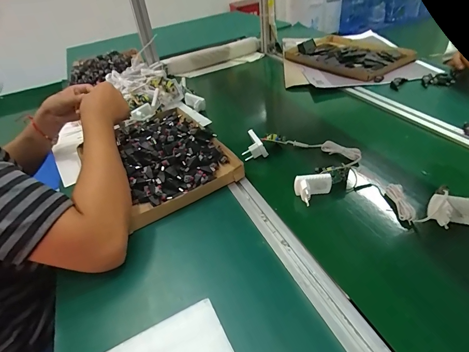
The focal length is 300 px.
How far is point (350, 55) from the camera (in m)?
1.016
